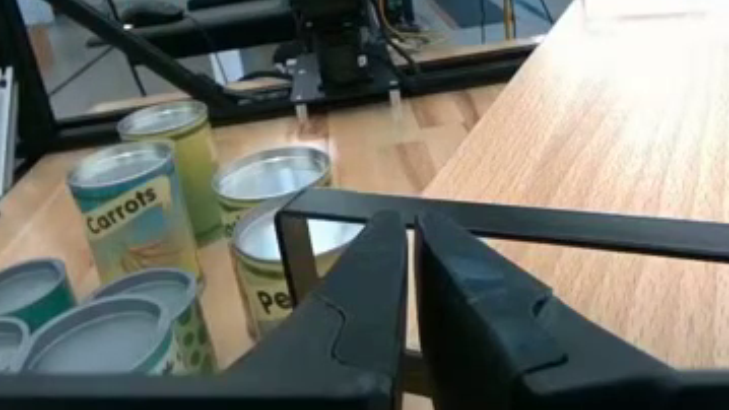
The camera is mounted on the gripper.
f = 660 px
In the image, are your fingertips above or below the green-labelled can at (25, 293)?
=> Above
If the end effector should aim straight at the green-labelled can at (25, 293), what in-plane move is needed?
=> Left 0.228 m, down 0.200 m
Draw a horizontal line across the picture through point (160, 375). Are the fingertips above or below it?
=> Above
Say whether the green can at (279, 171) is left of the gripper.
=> Yes
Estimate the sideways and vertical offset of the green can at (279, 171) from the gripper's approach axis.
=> Left 0.054 m, down 0.103 m
